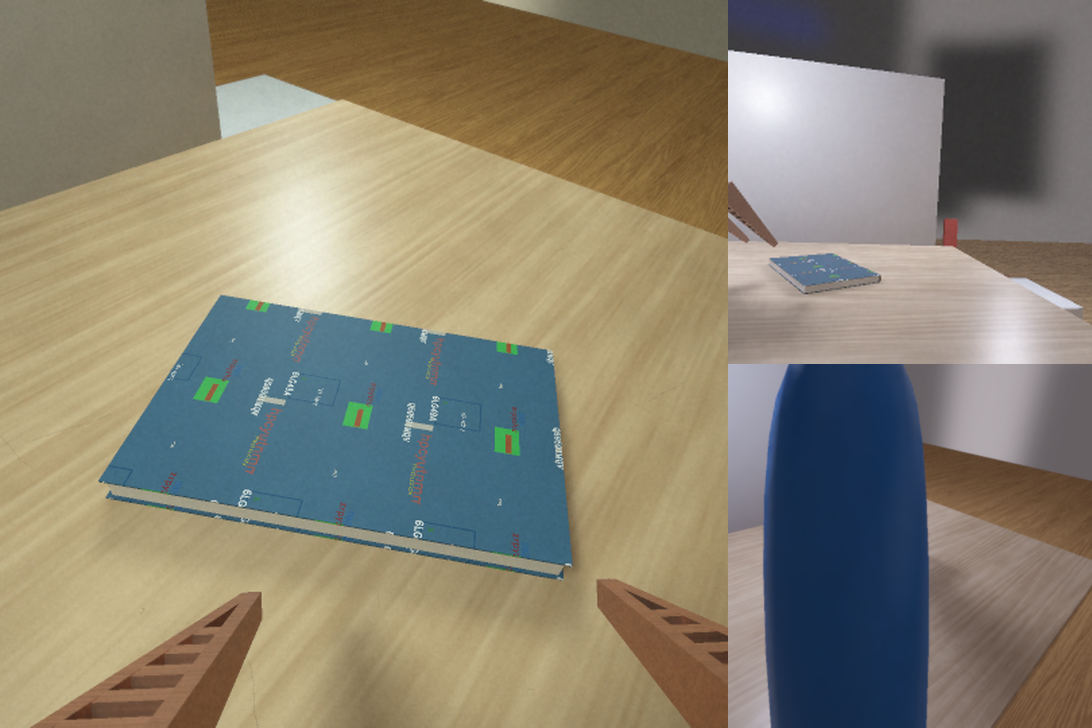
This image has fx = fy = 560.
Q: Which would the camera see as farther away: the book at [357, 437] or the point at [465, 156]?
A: The point at [465, 156]
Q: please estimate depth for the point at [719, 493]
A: 24.6 cm
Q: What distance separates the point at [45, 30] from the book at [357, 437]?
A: 55.1 cm
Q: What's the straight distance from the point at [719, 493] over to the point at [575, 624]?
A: 10.4 cm
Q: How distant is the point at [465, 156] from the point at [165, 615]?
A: 44.9 cm
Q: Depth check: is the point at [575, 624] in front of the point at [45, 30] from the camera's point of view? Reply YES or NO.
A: YES
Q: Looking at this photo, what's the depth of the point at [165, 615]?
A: 19.9 cm
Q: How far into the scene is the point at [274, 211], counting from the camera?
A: 41.0 cm
